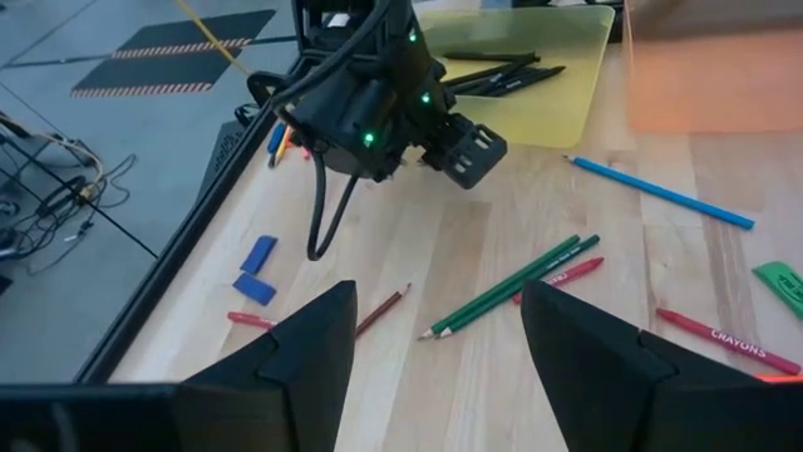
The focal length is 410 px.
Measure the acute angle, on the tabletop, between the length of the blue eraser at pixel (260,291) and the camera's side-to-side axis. 32 degrees
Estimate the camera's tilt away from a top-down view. 40 degrees
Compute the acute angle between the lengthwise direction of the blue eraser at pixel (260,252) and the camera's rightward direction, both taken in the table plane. 69 degrees
